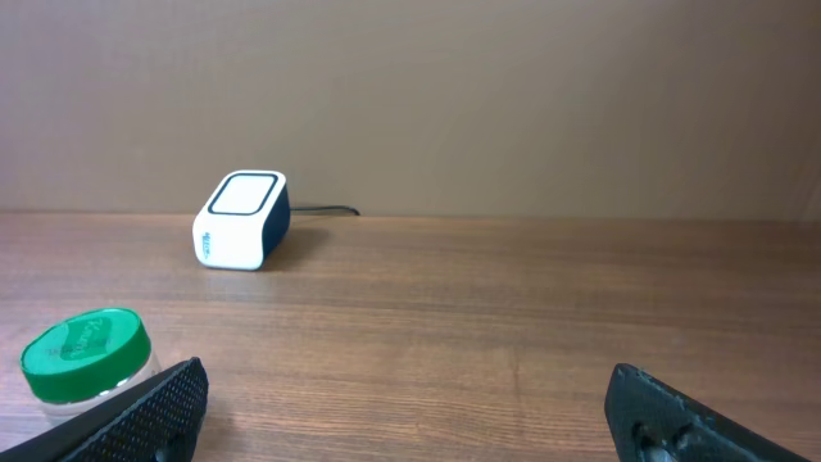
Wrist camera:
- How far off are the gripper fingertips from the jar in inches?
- about 9.9 inches
